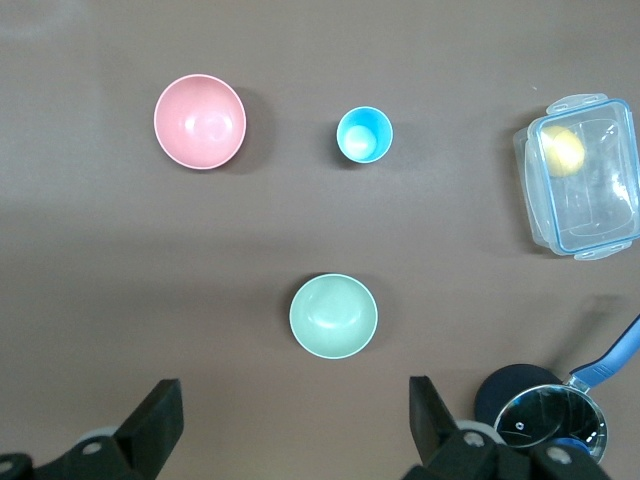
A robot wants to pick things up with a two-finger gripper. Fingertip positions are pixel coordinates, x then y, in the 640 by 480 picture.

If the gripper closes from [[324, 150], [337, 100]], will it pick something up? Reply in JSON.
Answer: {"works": false, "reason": "slips"}

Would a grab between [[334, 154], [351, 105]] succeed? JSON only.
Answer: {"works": true}

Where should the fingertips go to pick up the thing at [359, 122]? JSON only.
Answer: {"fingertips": [[338, 158], [364, 105]]}

